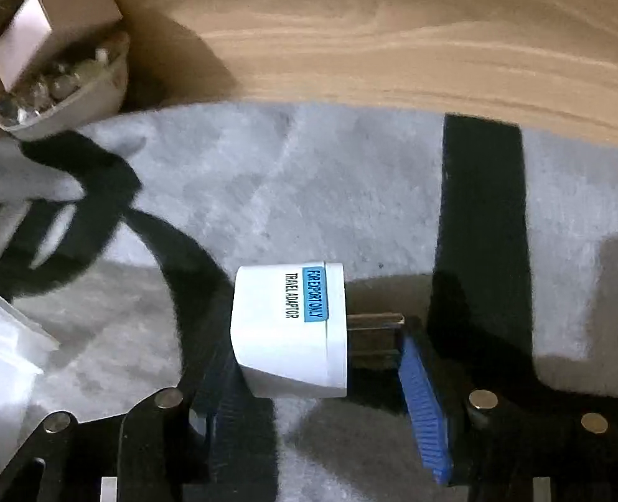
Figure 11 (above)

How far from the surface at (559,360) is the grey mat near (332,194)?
11.6 cm
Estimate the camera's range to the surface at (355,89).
24.0 cm
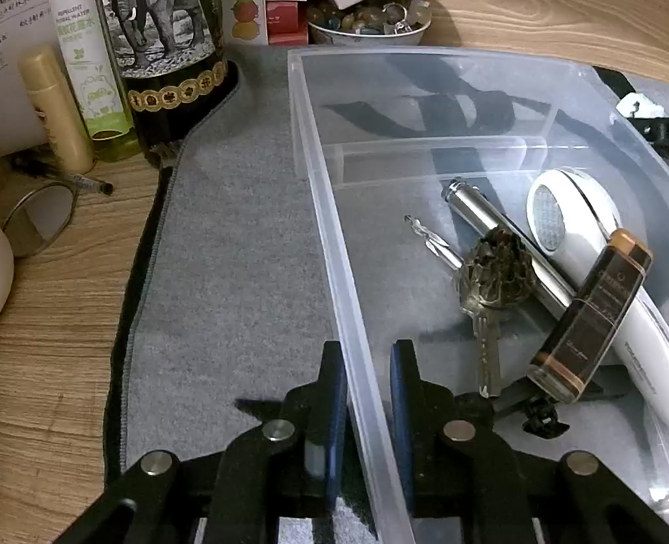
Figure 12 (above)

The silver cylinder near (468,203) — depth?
19.2 cm
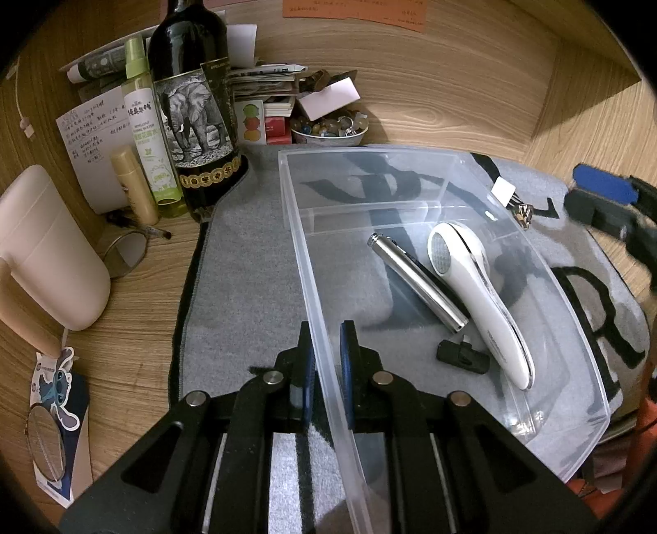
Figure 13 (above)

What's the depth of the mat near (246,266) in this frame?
20.1 cm
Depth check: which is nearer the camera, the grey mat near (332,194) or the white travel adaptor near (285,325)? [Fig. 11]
the white travel adaptor
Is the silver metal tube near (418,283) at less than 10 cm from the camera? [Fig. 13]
no
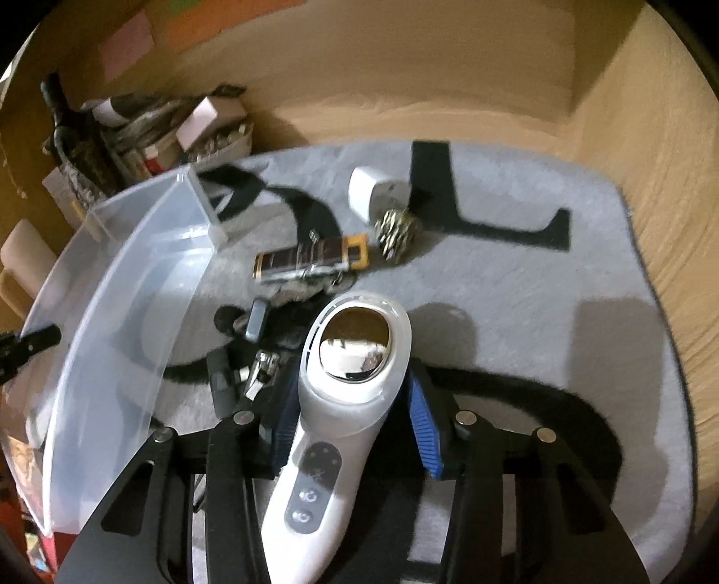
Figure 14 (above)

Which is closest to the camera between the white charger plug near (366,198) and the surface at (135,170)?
the white charger plug near (366,198)
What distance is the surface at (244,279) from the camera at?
19.2 cm
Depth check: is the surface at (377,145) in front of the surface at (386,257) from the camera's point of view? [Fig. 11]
no
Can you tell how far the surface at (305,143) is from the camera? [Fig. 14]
34.3 cm
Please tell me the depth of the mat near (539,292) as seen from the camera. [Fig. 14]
14.8 cm
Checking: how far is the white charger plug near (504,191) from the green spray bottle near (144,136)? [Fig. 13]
42.7 cm
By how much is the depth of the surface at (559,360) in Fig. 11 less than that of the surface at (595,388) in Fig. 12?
3.1 cm
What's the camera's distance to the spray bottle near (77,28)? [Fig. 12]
17.4 cm
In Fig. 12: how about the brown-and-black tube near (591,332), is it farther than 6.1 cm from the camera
yes
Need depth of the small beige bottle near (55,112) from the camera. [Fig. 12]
20.7 cm
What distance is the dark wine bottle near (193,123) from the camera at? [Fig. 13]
15.8 cm
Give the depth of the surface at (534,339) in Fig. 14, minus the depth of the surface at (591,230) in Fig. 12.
-2.3 cm
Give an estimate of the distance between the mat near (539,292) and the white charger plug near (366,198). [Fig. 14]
13.3 cm
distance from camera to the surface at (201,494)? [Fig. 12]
6.7 cm
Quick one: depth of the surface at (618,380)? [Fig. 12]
14.8 cm
